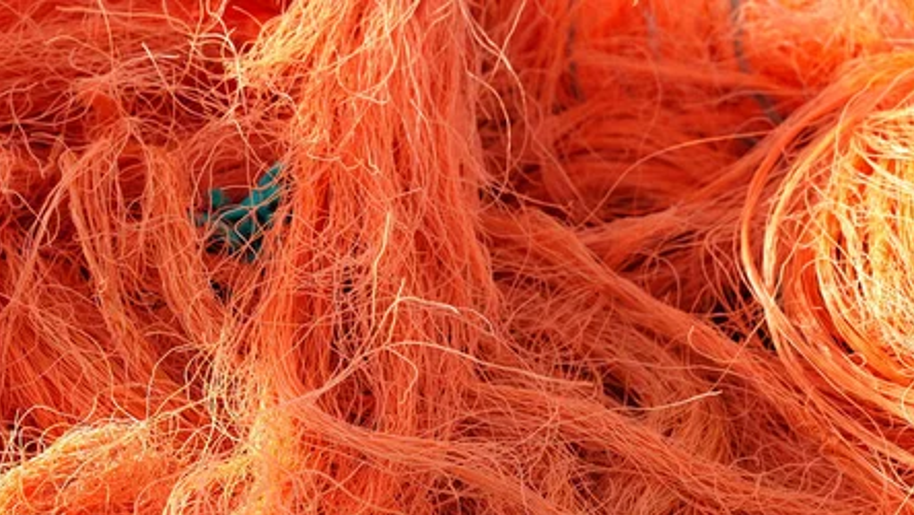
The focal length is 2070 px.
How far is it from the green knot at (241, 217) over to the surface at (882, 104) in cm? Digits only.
34.9
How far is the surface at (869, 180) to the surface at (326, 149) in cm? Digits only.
28.7
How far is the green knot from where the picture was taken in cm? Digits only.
106.4
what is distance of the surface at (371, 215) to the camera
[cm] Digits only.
100.5
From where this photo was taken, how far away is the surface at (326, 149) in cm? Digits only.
101.4
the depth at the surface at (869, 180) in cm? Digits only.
107.1
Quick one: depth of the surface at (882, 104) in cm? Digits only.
110.5
